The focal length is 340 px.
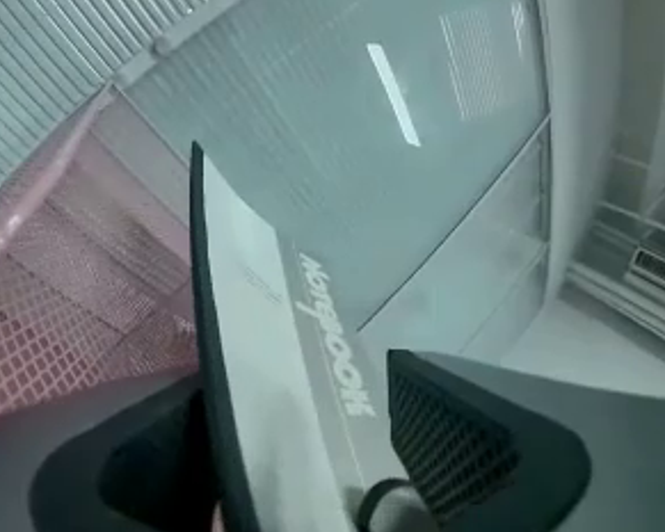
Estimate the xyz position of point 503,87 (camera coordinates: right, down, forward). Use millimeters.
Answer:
(601, -576, 1011)

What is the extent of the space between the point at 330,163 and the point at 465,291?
3.382 feet

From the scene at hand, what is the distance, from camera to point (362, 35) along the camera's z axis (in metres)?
0.651

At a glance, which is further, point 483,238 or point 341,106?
point 483,238

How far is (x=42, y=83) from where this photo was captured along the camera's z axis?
387mm

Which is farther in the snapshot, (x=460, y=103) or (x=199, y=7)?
(x=460, y=103)

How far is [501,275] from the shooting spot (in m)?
1.707

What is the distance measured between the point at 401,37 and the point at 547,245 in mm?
1681

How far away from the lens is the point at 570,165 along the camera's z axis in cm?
154.6

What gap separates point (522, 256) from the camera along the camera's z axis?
1.757 metres

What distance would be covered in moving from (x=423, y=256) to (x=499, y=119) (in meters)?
0.554

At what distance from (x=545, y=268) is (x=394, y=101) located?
1817 mm

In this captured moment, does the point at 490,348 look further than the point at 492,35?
Yes

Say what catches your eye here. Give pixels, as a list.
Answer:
- notebook (275, 371)
- organizer (60, 300)

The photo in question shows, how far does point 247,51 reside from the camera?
0.548 metres

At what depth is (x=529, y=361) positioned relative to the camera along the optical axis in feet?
7.522

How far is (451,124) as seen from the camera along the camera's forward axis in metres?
0.954

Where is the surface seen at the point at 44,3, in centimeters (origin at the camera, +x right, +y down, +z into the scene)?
(-44.0, -37.4, 31.7)
